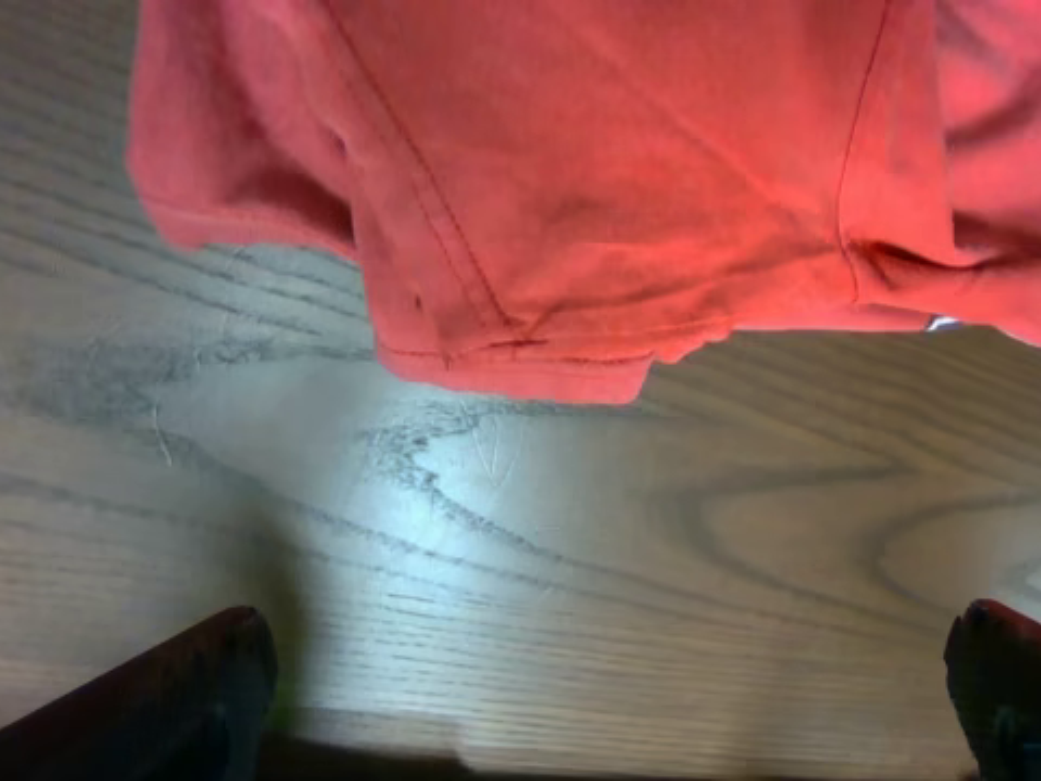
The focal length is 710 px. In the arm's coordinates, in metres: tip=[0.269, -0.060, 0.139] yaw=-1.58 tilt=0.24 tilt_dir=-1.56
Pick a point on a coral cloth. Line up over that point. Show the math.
Coral cloth: pixel (614, 181)
Going straight down, the gripper lands at: (507, 327)
Offset right in the image ≈ 0.030 m
Offset up in the image ≈ 0.040 m
Image right, in the arm's axes = (cos(yaw), sin(yaw)) = (cos(-1.58), sin(-1.58)) = (-0.009, -1.000)
Image up, in the arm's axes = (-sin(yaw), cos(yaw)) = (1.000, -0.009)
Move = offset right * image right + offset up * image up = 0.030 * (-0.009, -1.000) + 0.040 * (1.000, -0.009) = (0.040, -0.030) m
New position = tip + move = (0.269, -0.060) + (0.040, -0.030) = (0.309, -0.090) m
Distance to move = sqrt(0.040^2 + (-0.030)^2) = 0.050 m
Already lined up (within 0.02 m)? 0.050 >= 0.02, so no
